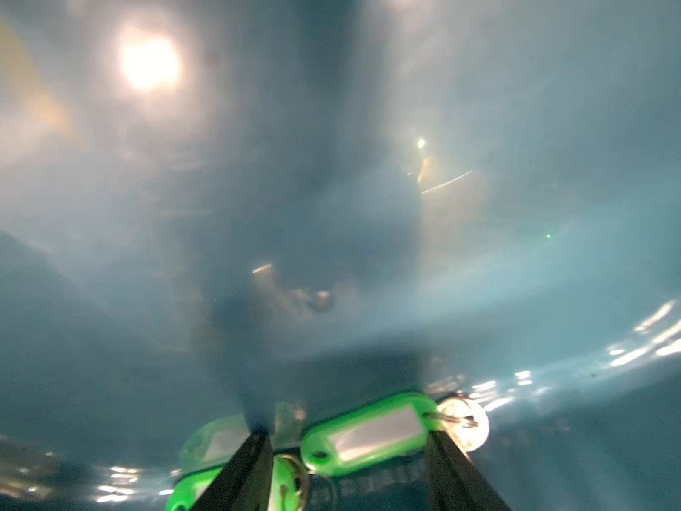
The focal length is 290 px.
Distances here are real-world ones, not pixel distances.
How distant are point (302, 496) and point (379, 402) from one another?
44 millimetres

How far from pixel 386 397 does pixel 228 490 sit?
0.177 ft

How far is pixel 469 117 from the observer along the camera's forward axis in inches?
1.98

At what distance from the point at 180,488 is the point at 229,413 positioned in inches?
1.71

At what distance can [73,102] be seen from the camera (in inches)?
1.88

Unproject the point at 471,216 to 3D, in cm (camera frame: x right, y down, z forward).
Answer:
(2.9, -0.8, 6.2)

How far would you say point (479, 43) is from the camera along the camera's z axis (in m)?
0.04

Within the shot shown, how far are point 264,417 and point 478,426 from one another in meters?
0.08

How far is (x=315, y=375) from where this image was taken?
0.09 metres

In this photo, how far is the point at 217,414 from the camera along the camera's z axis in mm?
97

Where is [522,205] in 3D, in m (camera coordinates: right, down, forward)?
(0.038, -0.010, 0.060)

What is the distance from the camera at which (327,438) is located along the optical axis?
100 millimetres

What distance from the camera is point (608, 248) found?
0.216 ft

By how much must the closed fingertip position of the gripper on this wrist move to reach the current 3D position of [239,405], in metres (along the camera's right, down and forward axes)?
(-0.037, -0.007, 0.003)

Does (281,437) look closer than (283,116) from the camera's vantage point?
No

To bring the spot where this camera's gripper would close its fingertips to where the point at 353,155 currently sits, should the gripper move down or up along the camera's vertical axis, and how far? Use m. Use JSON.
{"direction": "up", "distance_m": 0.072}

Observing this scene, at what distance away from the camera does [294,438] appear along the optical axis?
107mm

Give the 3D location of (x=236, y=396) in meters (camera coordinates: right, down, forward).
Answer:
(-0.034, 0.043, 0.094)

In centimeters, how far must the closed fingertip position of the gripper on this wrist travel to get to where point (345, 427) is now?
0.7

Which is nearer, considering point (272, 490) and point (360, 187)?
point (360, 187)

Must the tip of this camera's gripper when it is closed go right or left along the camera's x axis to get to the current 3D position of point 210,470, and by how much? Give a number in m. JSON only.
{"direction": "left", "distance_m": 0.055}

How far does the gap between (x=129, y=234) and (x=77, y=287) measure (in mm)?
18

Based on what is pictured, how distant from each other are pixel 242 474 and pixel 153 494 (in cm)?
6.7

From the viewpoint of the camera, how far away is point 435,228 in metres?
0.07

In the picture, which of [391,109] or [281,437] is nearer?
[391,109]
